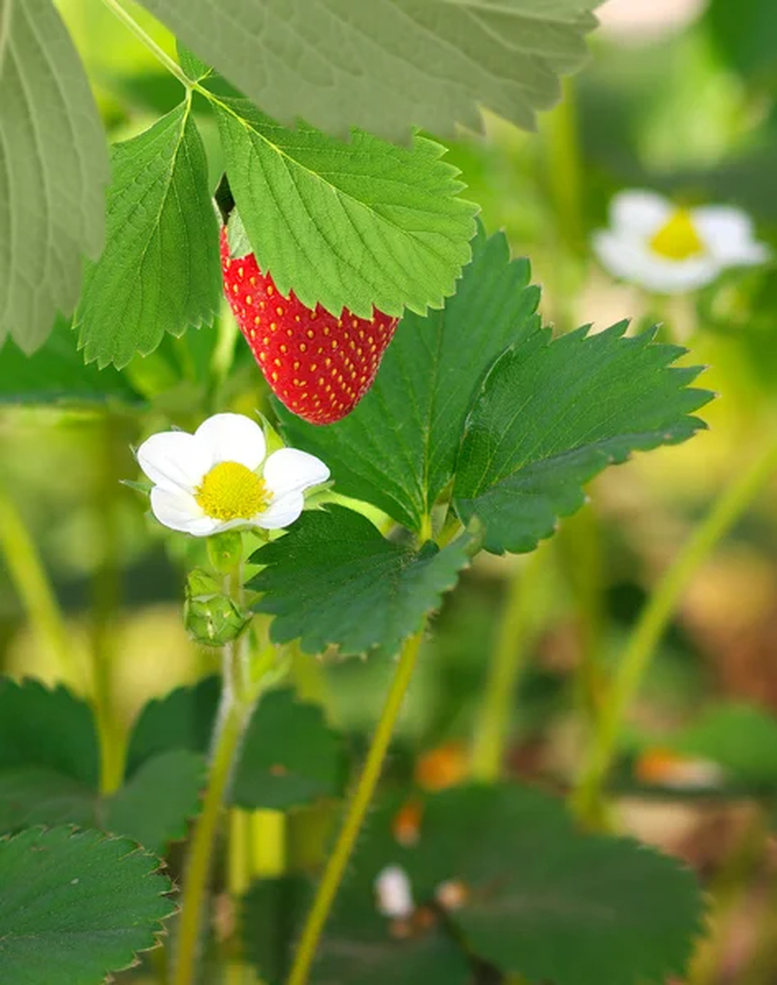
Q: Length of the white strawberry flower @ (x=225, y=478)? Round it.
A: 3 centimeters
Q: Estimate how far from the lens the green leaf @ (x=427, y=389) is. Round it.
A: 32 centimeters
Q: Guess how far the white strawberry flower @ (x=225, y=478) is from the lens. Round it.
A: 30 centimeters
